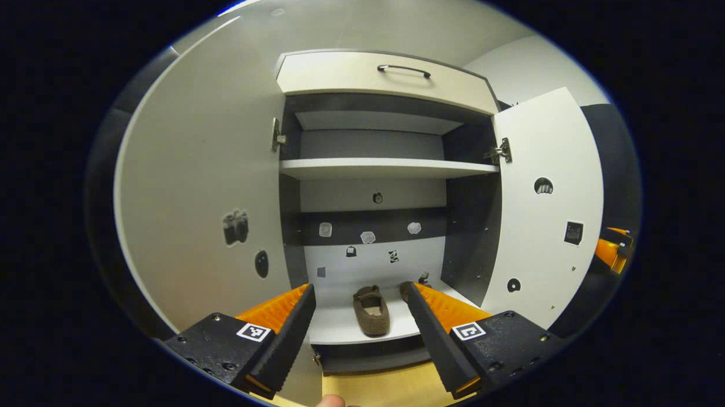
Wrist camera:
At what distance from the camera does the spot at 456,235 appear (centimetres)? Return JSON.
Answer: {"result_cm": 54.0}
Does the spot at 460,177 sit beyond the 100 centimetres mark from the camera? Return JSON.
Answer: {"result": false}
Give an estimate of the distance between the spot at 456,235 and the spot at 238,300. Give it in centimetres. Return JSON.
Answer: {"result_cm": 59.3}
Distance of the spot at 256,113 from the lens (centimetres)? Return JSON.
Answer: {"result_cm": 17.3}
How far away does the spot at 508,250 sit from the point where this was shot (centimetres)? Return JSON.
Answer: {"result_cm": 31.7}
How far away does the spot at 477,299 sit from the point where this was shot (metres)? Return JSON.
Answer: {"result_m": 0.399}
